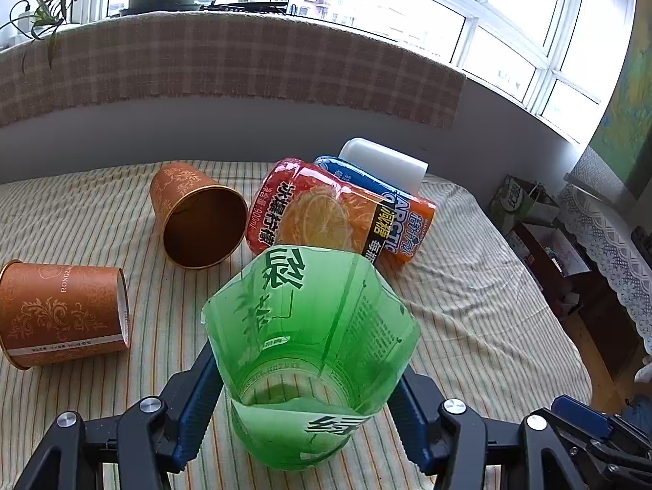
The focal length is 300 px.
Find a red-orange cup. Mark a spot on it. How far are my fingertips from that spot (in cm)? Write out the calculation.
Where the fingertips would meet: at (298, 349), depth: about 13.1 cm
Red-orange cup: at (313, 210), depth: about 20.3 cm
Forward = object depth - fingertip depth = 20.3 - 13.1 = 7.2 cm
Right of the fingertips: about 1.0 cm
Down from the fingertips: about -7.6 cm
Distance = sqrt(forward^2 + right^2 + down^2) = sqrt(7.2^2 + 1.0^2 + (-7.6)^2) = 10.5 cm
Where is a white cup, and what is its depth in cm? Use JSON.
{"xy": [383, 159], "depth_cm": 30.1}
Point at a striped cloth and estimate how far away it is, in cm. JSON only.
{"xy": [469, 313], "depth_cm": 26.2}
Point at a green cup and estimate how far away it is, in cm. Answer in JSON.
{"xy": [308, 352], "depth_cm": 13.7}
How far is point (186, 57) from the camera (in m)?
0.325
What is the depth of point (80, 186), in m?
0.281
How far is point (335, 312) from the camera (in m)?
0.117
